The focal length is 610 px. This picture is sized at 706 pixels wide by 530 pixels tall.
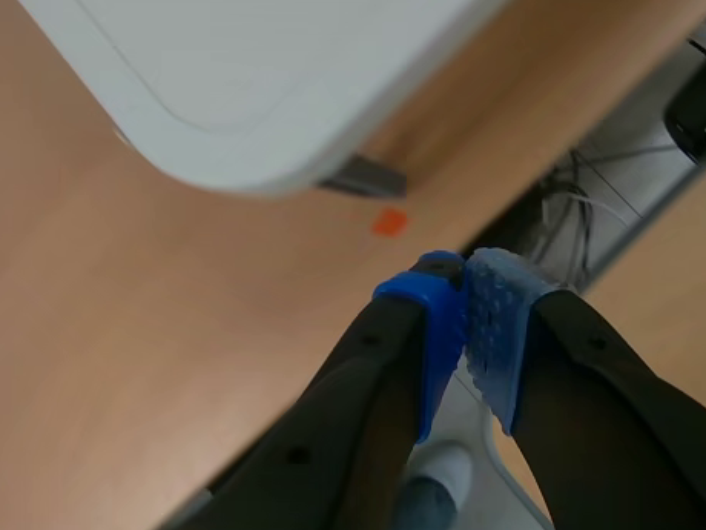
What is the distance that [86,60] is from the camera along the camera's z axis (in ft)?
0.82

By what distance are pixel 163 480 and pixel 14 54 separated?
0.40 meters

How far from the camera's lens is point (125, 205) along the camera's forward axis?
20.72 inches

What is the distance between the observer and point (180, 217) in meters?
0.51

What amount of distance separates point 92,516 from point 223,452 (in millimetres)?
147

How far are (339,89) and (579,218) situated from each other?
3.013 feet

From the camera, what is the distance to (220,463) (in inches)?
19.98

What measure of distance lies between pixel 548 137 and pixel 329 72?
0.764 feet

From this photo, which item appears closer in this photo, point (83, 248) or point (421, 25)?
point (421, 25)

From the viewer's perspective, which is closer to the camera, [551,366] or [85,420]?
[551,366]

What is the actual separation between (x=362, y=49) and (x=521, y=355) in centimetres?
14.8

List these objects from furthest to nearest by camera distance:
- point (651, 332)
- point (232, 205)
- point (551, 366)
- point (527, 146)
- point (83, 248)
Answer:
point (83, 248)
point (232, 205)
point (527, 146)
point (651, 332)
point (551, 366)

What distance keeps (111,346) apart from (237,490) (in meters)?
0.51

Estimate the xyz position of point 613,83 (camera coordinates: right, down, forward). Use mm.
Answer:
(175, -122, 389)

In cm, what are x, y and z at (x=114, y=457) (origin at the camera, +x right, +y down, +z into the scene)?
(-20.4, 16.5, 54.1)

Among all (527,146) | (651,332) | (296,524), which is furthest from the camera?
(527,146)

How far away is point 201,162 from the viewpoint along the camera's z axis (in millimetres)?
239

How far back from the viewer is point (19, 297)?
0.57 m

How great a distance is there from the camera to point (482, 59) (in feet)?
1.37

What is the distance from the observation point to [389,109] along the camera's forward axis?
23.7 centimetres

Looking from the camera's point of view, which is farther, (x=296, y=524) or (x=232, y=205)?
(x=232, y=205)

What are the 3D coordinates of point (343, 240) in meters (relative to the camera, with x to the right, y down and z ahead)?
(-0.007, -0.019, 0.459)

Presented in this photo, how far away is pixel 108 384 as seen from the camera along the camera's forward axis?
0.54 meters
